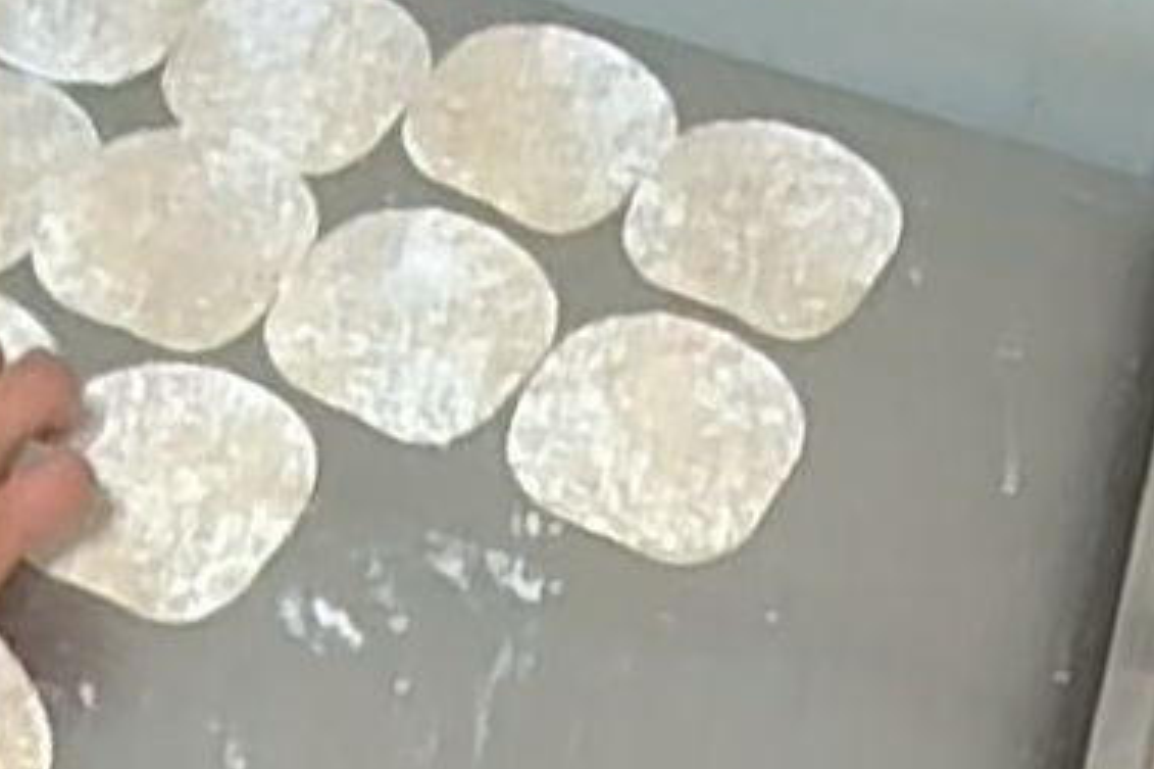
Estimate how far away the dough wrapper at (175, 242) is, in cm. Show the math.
Edges: (54, 185), (283, 281)
True size ≈ 7.9 cm
Size in pixels = √((283 - 54)² + (281 - 185)²) = 248 px
Focal length ≈ 2170 px
Depth = focal length × true size / size in pixels = 2170 × 7.9 / 248 = 69.1 cm
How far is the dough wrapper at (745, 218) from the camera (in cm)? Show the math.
Edges: (648, 171), (882, 274)
True size ≈ 8.2 cm
Size in pixels = √((882 - 648)² + (274 - 171)²) = 256 px
Depth = focal length × true size / size in pixels = 2170 × 8.2 / 256 = 69.5 cm
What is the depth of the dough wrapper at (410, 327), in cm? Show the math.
Edges: (303, 260), (529, 376)
True size ≈ 7.9 cm
Size in pixels = √((529 - 303)² + (376 - 260)²) = 254 px
Depth = focal length × true size / size in pixels = 2170 × 7.9 / 254 = 67.5 cm
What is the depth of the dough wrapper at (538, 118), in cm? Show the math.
Edges: (434, 65), (643, 174)
True size ≈ 7.8 cm
Size in pixels = √((643 - 434)² + (174 - 65)²) = 236 px
Depth = focal length × true size / size in pixels = 2170 × 7.8 / 236 = 71.7 cm
